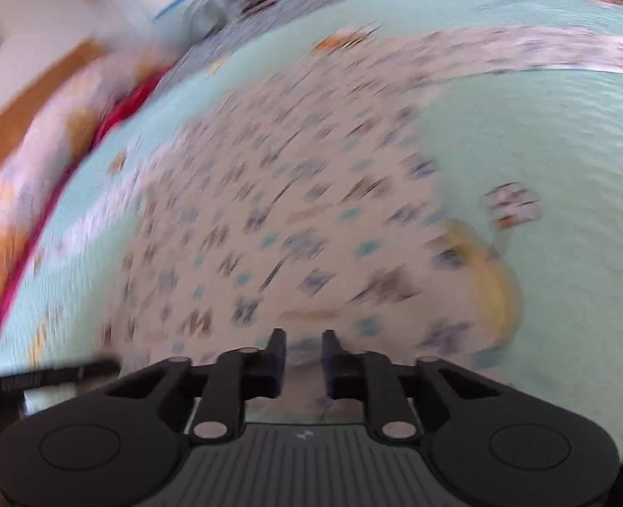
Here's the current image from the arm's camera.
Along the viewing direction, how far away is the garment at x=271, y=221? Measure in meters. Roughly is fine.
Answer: 0.24 meters.
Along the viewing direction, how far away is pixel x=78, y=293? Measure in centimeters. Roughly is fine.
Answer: 36 centimeters.
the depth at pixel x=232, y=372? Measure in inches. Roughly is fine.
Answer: 3 inches.
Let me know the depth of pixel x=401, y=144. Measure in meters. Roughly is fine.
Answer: 0.23 meters.
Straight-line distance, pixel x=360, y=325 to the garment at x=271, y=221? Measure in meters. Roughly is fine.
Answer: 0.12 meters.
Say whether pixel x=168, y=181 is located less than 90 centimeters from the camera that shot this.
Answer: Yep.
